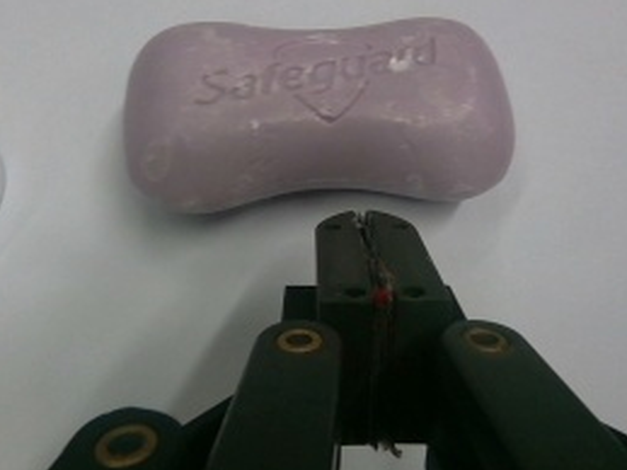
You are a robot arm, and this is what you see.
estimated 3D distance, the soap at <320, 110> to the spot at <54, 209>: 75 millimeters
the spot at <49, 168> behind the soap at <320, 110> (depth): 26 millimeters
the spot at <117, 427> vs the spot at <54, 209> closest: the spot at <117, 427>
